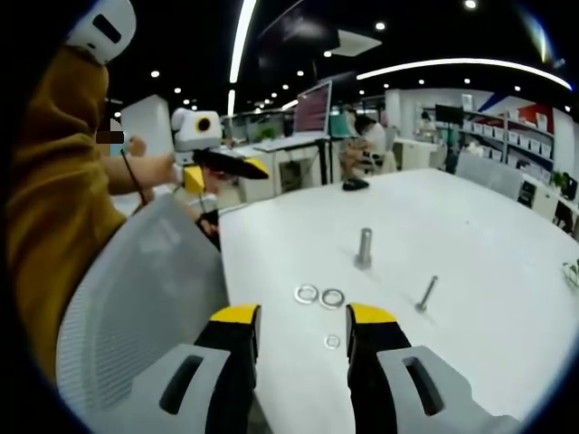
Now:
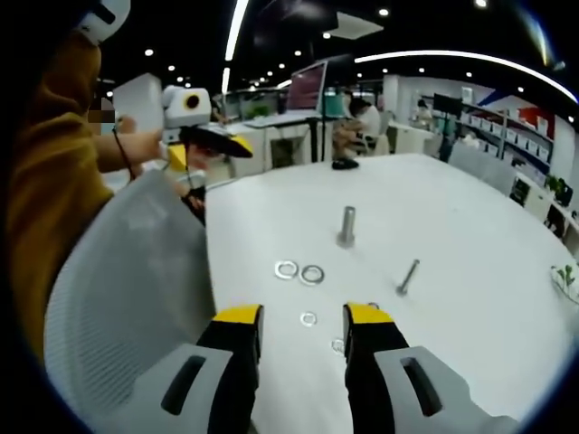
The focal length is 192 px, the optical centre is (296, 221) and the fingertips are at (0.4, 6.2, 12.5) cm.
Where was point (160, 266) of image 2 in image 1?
[176, 291]
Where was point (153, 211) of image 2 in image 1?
[167, 235]
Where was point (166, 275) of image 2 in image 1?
[182, 300]
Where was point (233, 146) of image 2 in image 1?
[248, 168]
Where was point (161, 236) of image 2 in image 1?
[176, 260]
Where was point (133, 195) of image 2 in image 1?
[147, 219]
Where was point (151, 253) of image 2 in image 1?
[167, 278]
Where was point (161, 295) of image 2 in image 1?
[178, 320]
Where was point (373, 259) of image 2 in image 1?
[391, 278]
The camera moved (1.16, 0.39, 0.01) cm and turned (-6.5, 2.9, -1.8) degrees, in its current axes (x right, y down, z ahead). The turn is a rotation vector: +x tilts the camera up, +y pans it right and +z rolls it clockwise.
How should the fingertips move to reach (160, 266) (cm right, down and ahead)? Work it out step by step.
In image 1: (176, 291)
Lens distortion: too large to triangulate
Depth by eye ≈ 20.0 cm
Right of the camera ≈ -17.6 cm
Down from the camera ≈ 5.9 cm
From the fingertips = (right, down, depth) - fingertips = (-17.6, 5.9, 20.0) - (0.4, 6.2, 12.5) = (-18.0, -0.3, 7.5) cm
Would the fingertips close on that exact spot? no
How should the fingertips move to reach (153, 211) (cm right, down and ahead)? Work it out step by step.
In image 1: (167, 235)
Lens distortion: too large to triangulate
Depth by eye ≈ 22.9 cm
Right of the camera ≈ -21.3 cm
Down from the camera ≈ -1.5 cm
From the fingertips = (right, down, depth) - fingertips = (-21.3, -1.5, 22.9) - (0.4, 6.2, 12.5) = (-21.7, -7.7, 10.4) cm
Would the fingertips close on that exact spot? no
